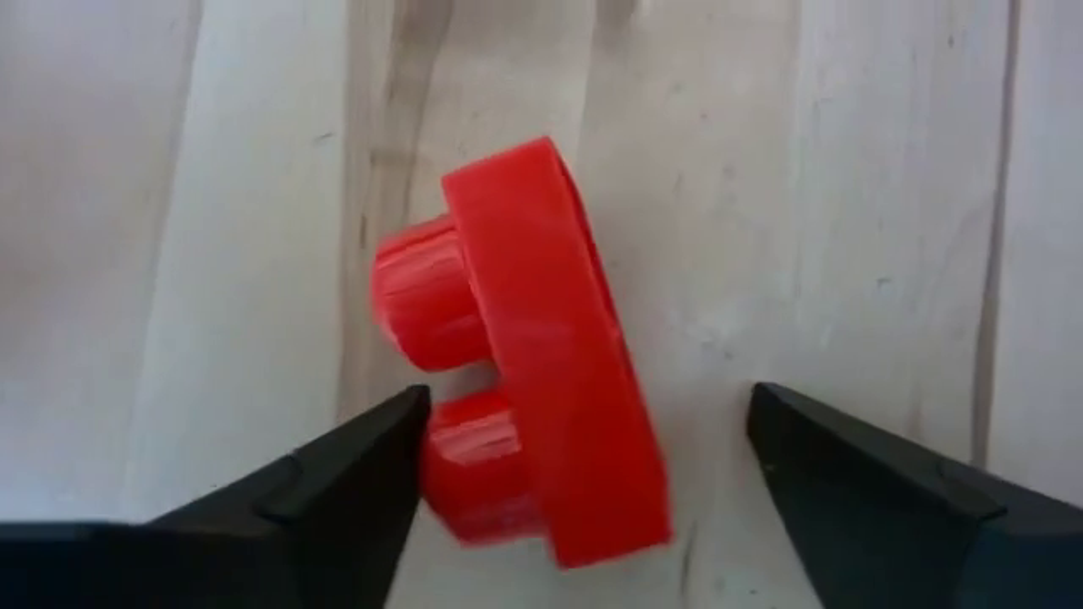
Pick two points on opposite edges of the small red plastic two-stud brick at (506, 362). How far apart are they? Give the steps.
Real size ~ 5.9 cm
Opposite edges: (448, 176), (570, 565)
Size in the image = sqrt((570 - 448)**2 + (565 - 176)**2) = 408 px
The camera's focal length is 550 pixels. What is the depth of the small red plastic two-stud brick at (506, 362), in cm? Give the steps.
Depth = focal length * real size / size in the image = 550 * 5.9 / 408 = 8.0 cm
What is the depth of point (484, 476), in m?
0.084
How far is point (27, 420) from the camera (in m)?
0.115
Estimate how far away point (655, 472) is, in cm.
7.6
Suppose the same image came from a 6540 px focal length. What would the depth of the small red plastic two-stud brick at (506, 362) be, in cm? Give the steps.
Depth = focal length * real size / size in the image = 6540 * 5.9 / 408 = 94.6 cm
